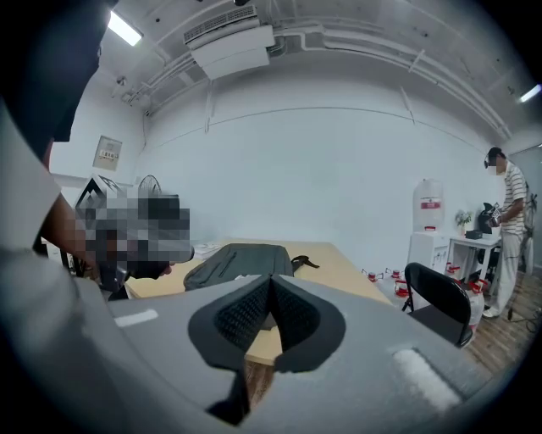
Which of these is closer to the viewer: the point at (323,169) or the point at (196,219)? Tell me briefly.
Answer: I'd say the point at (323,169).
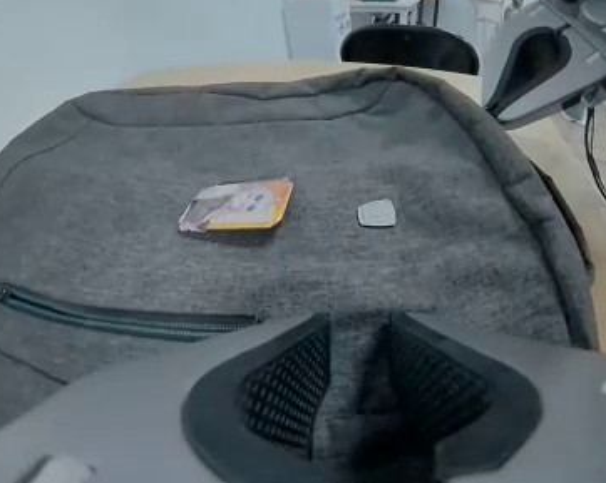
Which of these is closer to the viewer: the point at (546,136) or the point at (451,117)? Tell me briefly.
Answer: I'd say the point at (451,117).
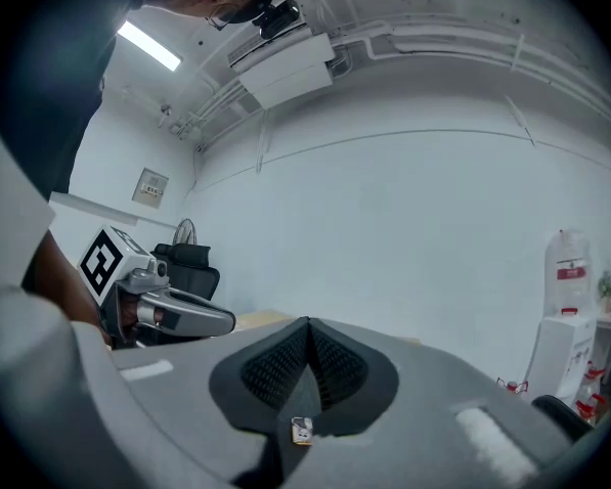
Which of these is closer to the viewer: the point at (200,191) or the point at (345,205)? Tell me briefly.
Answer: I'd say the point at (345,205).
